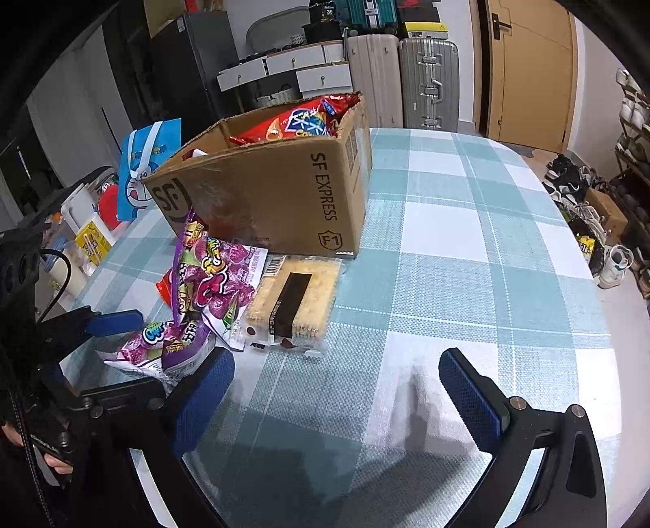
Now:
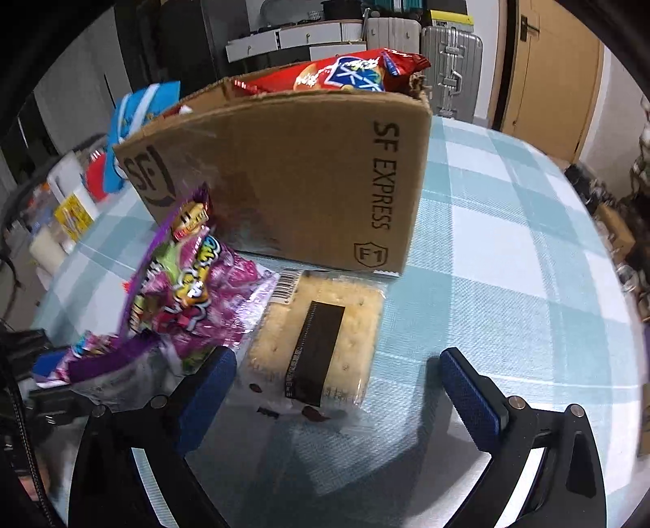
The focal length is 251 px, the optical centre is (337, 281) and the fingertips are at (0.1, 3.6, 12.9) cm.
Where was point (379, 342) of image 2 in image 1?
[338, 298]
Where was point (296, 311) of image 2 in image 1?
[280, 279]
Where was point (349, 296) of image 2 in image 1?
[315, 268]
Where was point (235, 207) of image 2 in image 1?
[237, 216]
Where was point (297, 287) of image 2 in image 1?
[281, 265]
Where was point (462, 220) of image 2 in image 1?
[413, 212]
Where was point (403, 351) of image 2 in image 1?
[358, 304]
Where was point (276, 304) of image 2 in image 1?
[267, 277]
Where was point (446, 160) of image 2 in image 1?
[407, 166]
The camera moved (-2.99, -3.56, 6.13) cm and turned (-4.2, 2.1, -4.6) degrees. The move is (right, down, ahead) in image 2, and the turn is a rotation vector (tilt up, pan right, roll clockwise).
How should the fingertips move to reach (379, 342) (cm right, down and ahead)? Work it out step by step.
Match in image 1: (338, 298)
Lens distortion: small
Without the rotation = (338, 298) rotated by (4.2, -2.1, 4.6) degrees = (328, 279)
Shift in y = 279 − 342 = -63 px
Pixels from centre = 279 − 281 = -2 px
Depth = (focal length × move down − pixels from centre × move ahead) ÷ shift = (251 × (-3.56) − (-2) × 6.13) ÷ (-63) = (-893.56 − (-12.26)) ÷ (-63) = -881.3 ÷ (-63) = 14.0 cm
Right of the camera = (x − centre x) × depth ÷ focal length = (379 − 337) × 14.0 ÷ 251 = 2.3 cm
Down from the camera = (y − centre y) × depth ÷ focal length = (342 − 281) × 14.0 ÷ 251 = 3.4 cm
Offset = (right, down, depth) − fingertips = (2.3, 3.4, 14.0) − (0.1, 3.6, 12.9) = (2.2, -0.2, 1.1) cm
Between the fingers? maybe
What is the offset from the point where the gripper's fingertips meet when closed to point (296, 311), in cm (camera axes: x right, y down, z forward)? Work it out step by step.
Match in image 1: (280, 279)
Lens distortion: small
Without the rotation = (280, 279) rotated by (4.2, -2.1, 4.6) degrees = (271, 255)
Shift in y = 255 − 311 = -56 px
Pixels from centre = 255 − 281 = -26 px
Depth = (focal length × move down − pixels from centre × move ahead) ÷ shift = (251 × (-3.56) − (-26) × 6.13) ÷ (-56) = (-893.56 − (-159.38)) ÷ (-56) = -734.18 ÷ (-56) = 13.1 cm
Right of the camera = (x − centre x) × depth ÷ focal length = (296 − 337) × 13.1 ÷ 251 = -2.1 cm
Down from the camera = (y − centre y) × depth ÷ focal length = (311 − 281) × 13.1 ÷ 251 = 1.6 cm
Offset = (right, down, depth) − fingertips = (-2.1, 1.6, 13.1) − (0.1, 3.6, 12.9) = (-2.2, -2.0, 0.2) cm
Between the fingers? no
